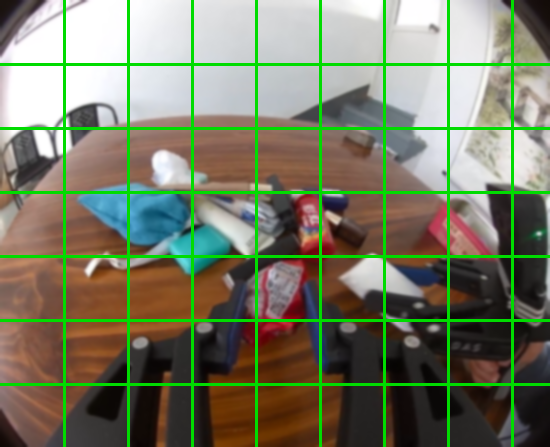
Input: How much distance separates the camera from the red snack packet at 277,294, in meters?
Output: around 0.11 m
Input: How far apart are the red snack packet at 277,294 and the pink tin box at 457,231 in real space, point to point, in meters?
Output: around 0.34 m
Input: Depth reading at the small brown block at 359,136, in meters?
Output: around 0.65 m
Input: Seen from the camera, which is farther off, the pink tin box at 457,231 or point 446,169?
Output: point 446,169
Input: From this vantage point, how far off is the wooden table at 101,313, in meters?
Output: around 0.13 m
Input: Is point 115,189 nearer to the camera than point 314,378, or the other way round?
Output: point 314,378
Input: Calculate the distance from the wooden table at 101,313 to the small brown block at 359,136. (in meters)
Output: around 0.77 m
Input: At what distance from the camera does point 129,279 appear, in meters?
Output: around 0.16 m
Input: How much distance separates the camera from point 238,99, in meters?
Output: around 1.60 m
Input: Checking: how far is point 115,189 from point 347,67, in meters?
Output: around 2.19 m
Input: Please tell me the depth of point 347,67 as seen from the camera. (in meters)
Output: around 1.58 m
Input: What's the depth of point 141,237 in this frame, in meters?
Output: around 0.18 m
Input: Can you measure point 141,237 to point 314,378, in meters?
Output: around 0.19 m
